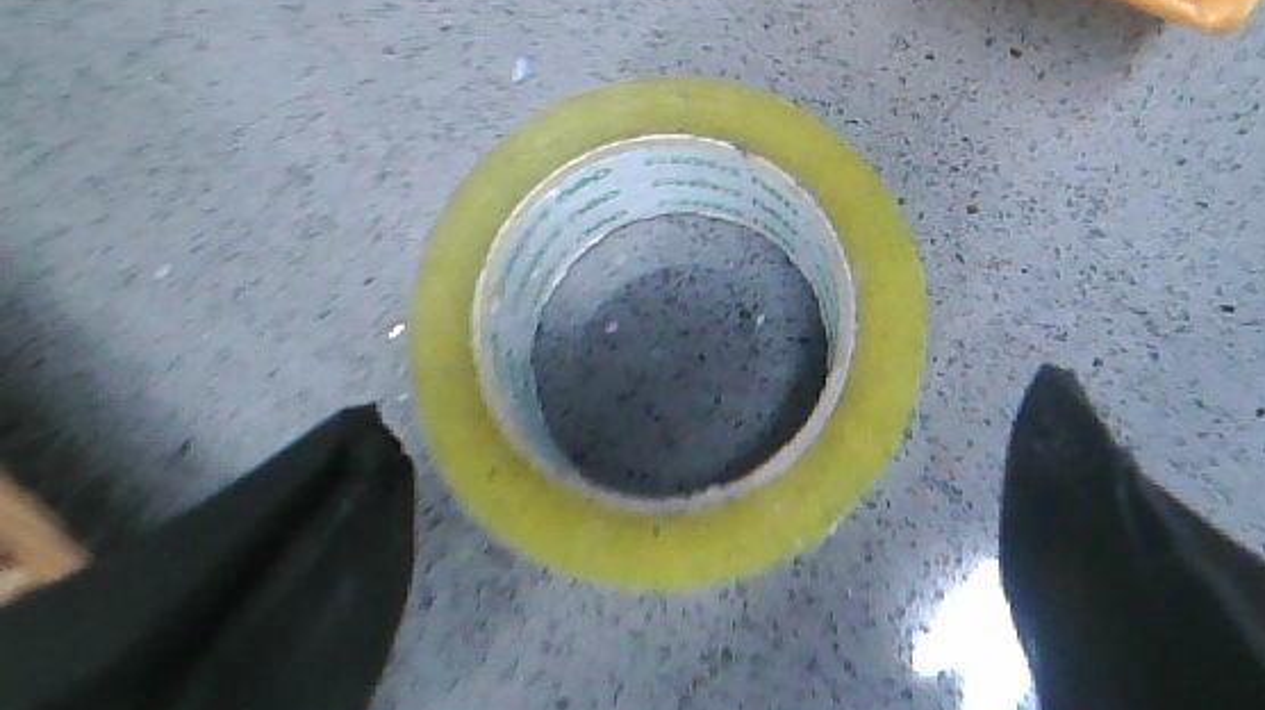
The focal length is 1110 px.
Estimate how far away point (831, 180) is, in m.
0.245
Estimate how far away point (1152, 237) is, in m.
0.287
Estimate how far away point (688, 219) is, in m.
0.295
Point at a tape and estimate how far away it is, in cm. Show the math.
Location: (629, 151)
Opposite edges: (412, 333), (924, 333)
Apparent size = 924 − 412 = 512 px
Physical size ≈ 10.9 cm
Depth = focal length × physical size / apparent size = 1110 × 10.9 / 512 = 23.6 cm
